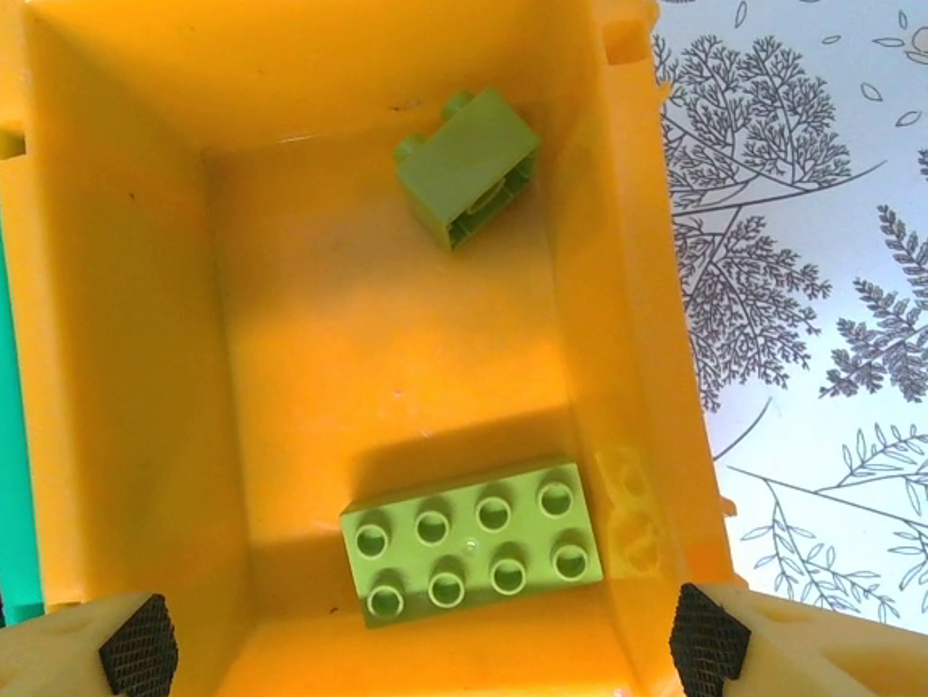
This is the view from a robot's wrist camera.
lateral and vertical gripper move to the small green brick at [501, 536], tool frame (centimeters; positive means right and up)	[2.1, -3.3]
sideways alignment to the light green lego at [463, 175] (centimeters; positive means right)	1.1
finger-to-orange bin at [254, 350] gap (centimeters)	11.5
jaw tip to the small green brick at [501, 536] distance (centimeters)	7.1
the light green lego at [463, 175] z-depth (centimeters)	15.2
